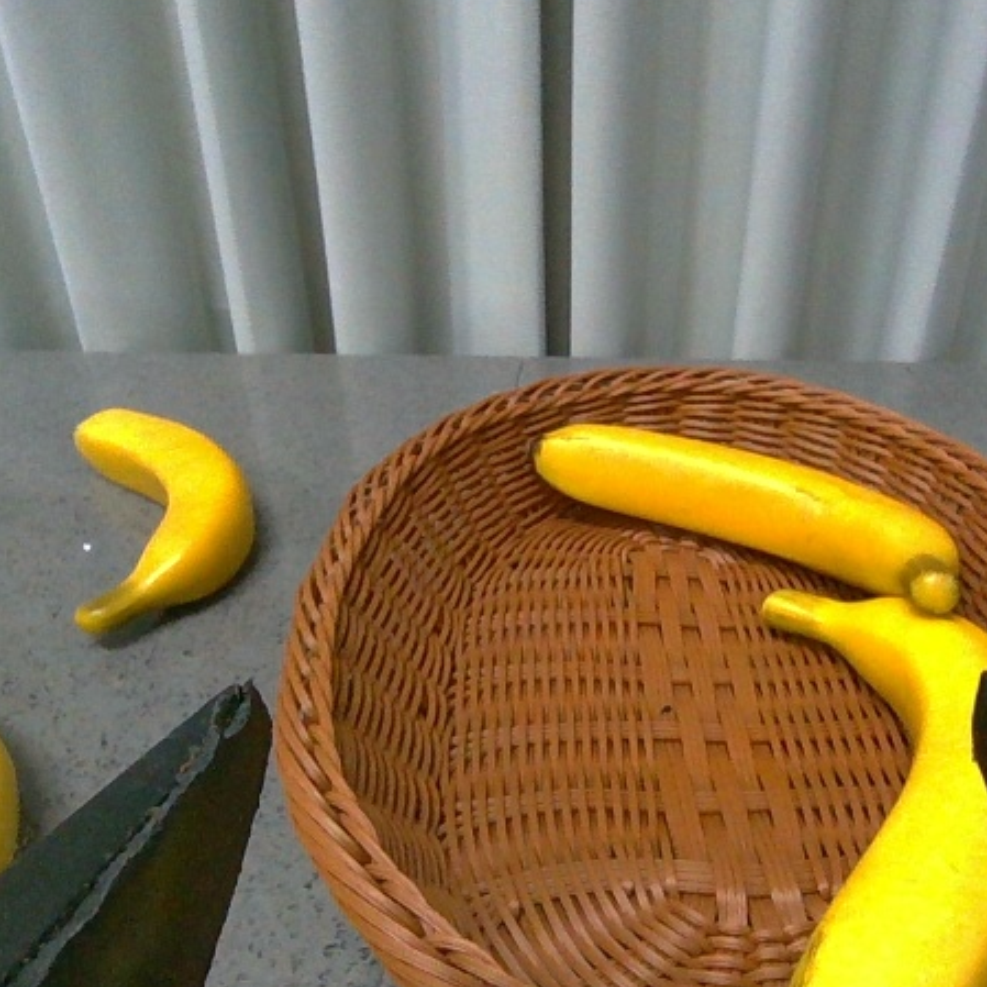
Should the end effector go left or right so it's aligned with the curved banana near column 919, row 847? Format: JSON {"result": "right"}
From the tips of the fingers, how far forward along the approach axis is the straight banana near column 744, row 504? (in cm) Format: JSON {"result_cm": 24.2}
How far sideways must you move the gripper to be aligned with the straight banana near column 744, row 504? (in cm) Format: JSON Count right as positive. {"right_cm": 8.3}
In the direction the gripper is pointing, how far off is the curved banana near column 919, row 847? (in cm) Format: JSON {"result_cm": 6.9}
